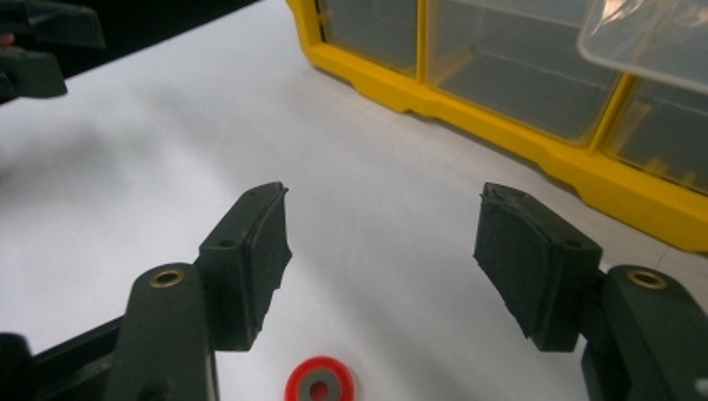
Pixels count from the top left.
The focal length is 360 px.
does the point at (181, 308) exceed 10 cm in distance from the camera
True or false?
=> false
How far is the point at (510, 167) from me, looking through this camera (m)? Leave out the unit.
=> 0.233
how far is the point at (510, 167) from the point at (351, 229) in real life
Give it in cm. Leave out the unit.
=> 11.0
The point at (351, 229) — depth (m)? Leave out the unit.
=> 0.213
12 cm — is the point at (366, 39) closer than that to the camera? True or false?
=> false
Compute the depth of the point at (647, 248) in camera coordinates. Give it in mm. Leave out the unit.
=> 184
